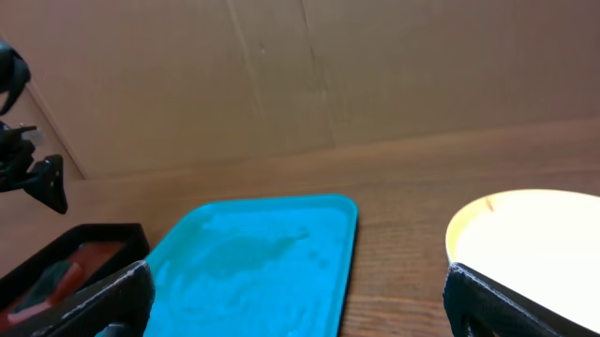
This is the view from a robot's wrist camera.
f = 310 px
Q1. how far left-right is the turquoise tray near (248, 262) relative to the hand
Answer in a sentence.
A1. Measured left/right from the fingertips, the turquoise tray near (248, 262) sits 6.4 centimeters to the left.

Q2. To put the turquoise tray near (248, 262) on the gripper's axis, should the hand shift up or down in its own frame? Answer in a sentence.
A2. For pointing at the turquoise tray near (248, 262), the required vertical shift in the gripper's frame is down.

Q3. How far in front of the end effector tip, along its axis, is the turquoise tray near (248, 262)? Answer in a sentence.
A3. Projected onto the approach axis, the distance from the fingertips to the turquoise tray near (248, 262) comes to 23.5 centimeters.

